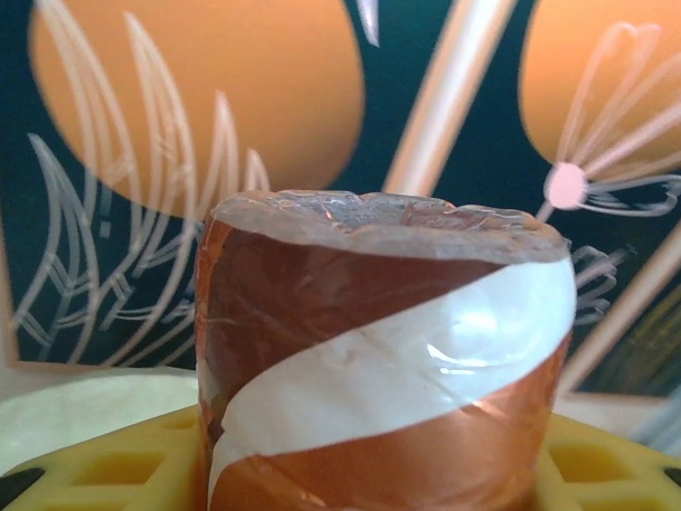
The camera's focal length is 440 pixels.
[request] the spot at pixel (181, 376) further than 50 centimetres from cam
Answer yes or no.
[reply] No
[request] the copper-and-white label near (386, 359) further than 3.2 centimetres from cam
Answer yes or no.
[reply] Yes
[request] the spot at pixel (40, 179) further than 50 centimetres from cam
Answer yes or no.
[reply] No
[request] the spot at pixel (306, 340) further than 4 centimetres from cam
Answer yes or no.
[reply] Yes
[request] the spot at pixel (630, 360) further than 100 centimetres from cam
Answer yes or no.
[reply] No
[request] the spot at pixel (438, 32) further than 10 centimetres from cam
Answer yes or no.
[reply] Yes
